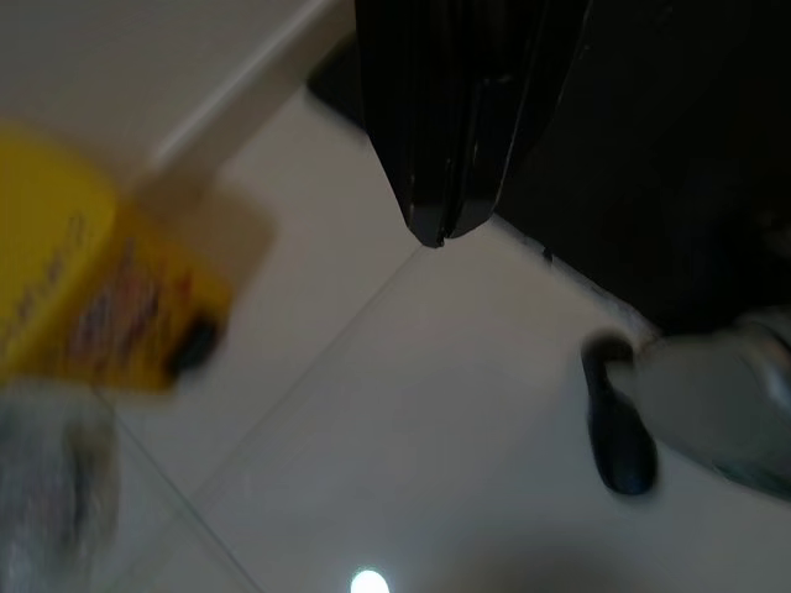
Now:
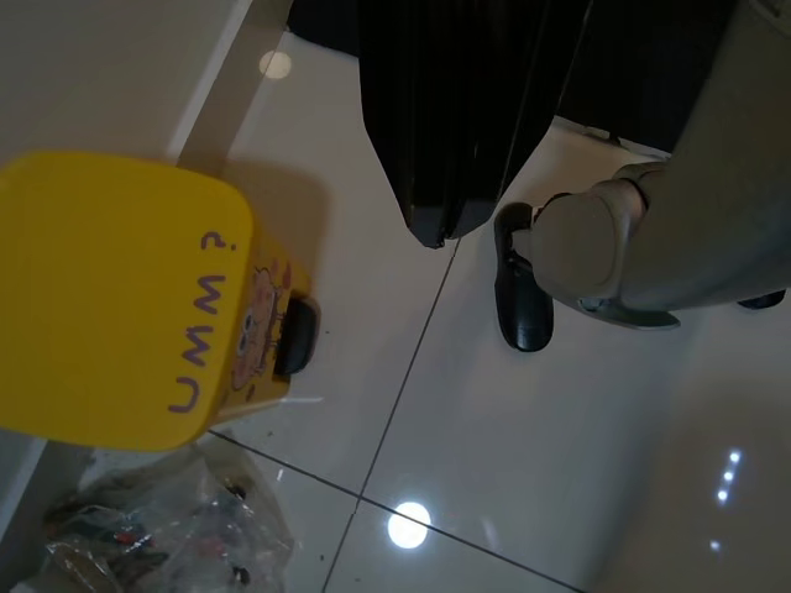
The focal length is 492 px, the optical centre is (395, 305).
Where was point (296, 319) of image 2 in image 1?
[198, 327]
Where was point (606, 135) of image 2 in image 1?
[541, 248]
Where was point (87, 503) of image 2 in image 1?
out of view
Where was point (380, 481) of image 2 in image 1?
[219, 503]
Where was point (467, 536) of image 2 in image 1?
[274, 592]
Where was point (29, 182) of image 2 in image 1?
out of view
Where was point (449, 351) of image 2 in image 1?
[326, 404]
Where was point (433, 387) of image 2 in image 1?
[299, 432]
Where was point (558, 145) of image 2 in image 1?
[493, 245]
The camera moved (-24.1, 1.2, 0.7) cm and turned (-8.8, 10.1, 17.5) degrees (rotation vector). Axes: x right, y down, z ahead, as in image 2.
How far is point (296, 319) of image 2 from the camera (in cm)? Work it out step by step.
Same point in image 1: (198, 327)
Lens distortion: small
Corrected for the turn = (198, 327) rotated by (8.8, -10.1, -17.5) degrees = (97, 328)
Parallax in x = 97 - 296 = -199 px
Pixels from centre = 97 - 395 = -298 px
Depth = (focal length * move right - pixels from centre * move ahead) / parallax = (492 * (-24.1) - (-298) * 0.7) / (-199) = (-11857.2 - (-208.6)) / (-199) = -11648.6 / (-199) = 58.5 cm
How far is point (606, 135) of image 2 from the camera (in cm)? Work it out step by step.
Same point in image 1: (541, 248)
Lens distortion: small
Corrected for the turn = (541, 248) rotated by (8.8, -10.1, -17.5) degrees = (420, 145)
Parallax in x = 420 - 606 = -186 px
Pixels from centre = 420 - 395 = 25 px
Depth = (focal length * move right - pixels from centre * move ahead) / parallax = (492 * (-24.1) - 25 * 0.7) / (-186) = (-11857.2 - 17.5) / (-186) = -11874.7 / (-186) = 63.8 cm
